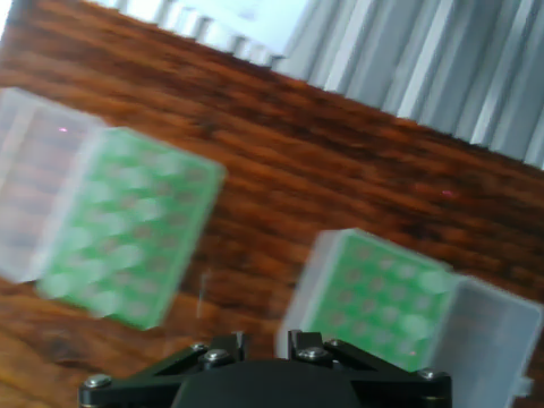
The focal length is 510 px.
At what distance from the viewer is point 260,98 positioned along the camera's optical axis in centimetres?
51.2

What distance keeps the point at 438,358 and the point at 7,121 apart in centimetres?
44.5

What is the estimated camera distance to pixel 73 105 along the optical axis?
50.1 cm

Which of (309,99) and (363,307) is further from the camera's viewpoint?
(309,99)

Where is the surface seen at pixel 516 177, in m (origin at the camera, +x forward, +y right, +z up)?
(0.526, 0.251, 0.027)

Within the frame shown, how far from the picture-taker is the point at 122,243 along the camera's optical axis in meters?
0.36

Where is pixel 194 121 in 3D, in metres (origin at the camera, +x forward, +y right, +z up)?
(0.508, -0.077, 0.082)

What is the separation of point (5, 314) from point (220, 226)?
0.22m

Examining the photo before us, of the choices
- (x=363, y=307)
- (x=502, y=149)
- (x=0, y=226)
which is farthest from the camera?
(x=502, y=149)

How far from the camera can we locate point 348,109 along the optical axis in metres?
0.52

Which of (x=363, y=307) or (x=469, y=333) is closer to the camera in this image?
(x=363, y=307)

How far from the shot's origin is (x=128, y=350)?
49.8 cm

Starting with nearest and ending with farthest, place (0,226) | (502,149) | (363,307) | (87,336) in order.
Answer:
(363,307)
(0,226)
(87,336)
(502,149)

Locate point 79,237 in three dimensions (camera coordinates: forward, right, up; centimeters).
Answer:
(36.1, -13.5, -2.3)

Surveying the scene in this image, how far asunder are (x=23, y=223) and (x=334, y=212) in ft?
0.96

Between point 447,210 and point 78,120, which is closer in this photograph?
point 78,120

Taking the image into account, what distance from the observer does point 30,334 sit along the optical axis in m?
0.49

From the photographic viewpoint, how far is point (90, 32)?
50.3 cm

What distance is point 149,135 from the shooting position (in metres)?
0.51

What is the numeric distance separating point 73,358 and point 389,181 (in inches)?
13.93

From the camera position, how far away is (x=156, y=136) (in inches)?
19.88

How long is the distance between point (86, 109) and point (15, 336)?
22.7cm

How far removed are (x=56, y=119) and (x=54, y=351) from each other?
0.23 meters
